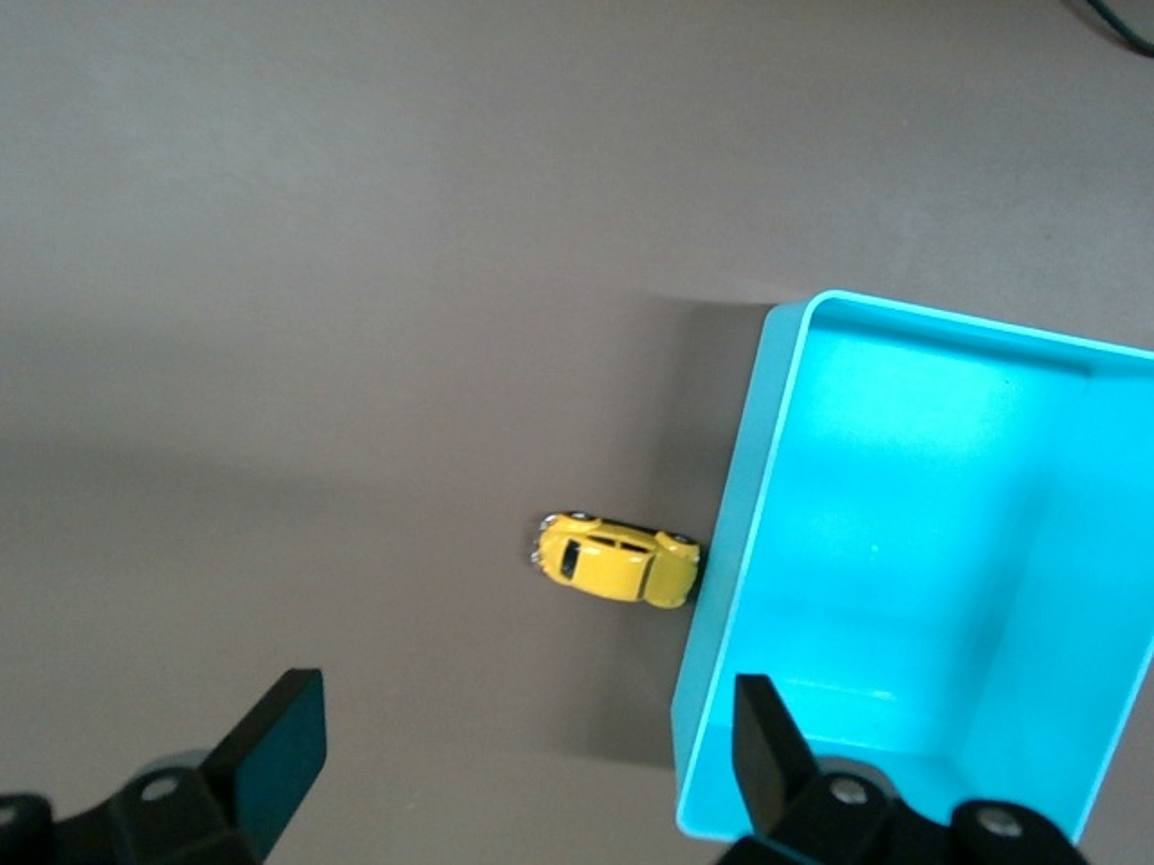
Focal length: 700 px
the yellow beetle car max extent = 11 centimeters.
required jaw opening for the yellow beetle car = 5 centimeters.
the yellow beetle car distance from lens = 44 centimeters.
